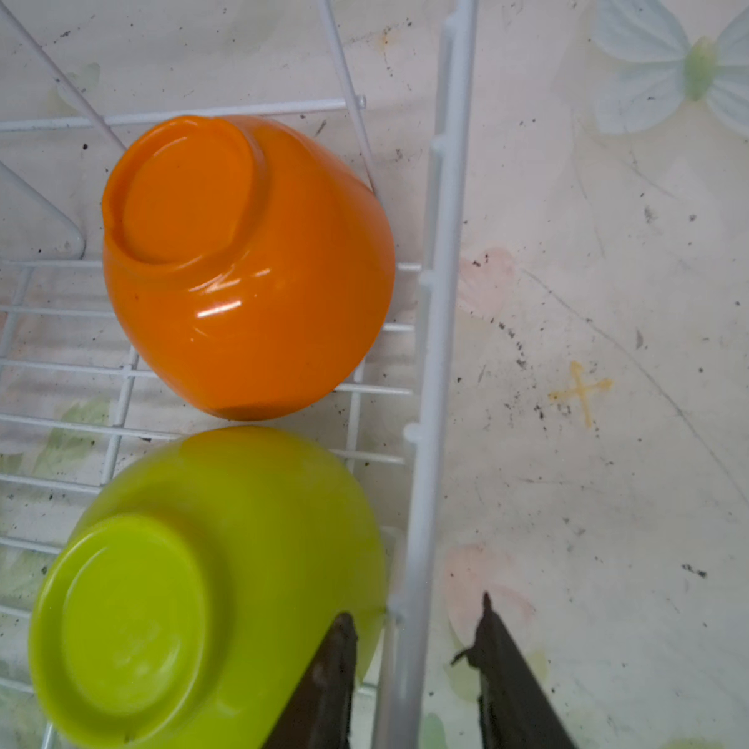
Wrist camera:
- the upside-down lime-green bowl located at (191, 582) offset from the gripper tips along pointing direction: 0.014 m
- lateral and vertical gripper move to the upside-down lime-green bowl located at (191, 582): 0.055 m left, 0.001 m up
